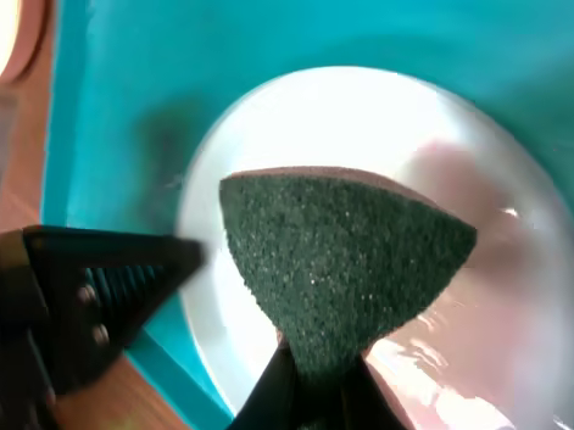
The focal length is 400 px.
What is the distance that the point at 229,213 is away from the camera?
0.094 m

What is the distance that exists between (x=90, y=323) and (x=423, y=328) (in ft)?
0.463

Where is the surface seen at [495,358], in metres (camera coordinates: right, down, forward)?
(0.079, 0.054, 0.143)

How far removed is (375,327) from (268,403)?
0.096 ft

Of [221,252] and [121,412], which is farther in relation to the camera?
[121,412]

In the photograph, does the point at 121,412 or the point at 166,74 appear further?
the point at 121,412

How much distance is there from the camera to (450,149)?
14.6 centimetres

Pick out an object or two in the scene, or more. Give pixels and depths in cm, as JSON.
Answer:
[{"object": "green sponge", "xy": [344, 258], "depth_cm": 8.3}]

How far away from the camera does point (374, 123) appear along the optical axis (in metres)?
0.163

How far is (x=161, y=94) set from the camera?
9.60 inches

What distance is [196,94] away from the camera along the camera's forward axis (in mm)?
225

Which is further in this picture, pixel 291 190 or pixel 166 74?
pixel 166 74

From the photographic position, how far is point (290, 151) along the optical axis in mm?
189

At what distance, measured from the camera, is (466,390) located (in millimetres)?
151

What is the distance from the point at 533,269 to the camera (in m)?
0.133

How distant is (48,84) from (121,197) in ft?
0.425

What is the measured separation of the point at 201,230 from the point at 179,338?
3.35 inches

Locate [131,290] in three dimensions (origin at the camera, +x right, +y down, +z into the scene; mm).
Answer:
(-72, 35, 190)
